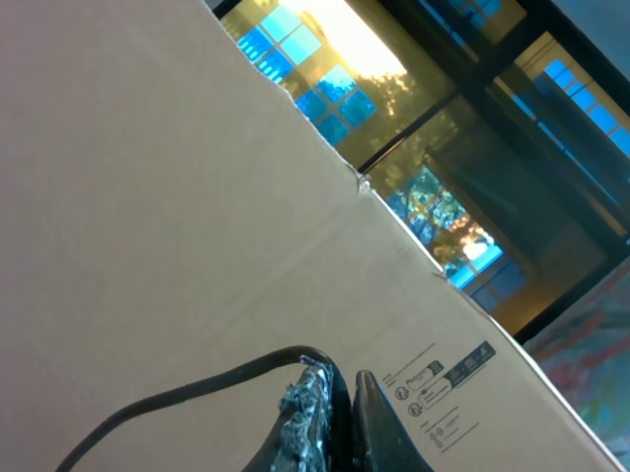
### For this image, is the camera closer to the point at (x=609, y=382) or not, when compared with the point at (x=478, y=42)? Write 1 for yes and 0 for no.
1

### Is it the point at (x=439, y=43) or the point at (x=618, y=227) that's closer to the camera?
point at (x=618, y=227)

### What's the camera's distance to the point at (x=293, y=26)? Use feet. A rough figure will do.
9

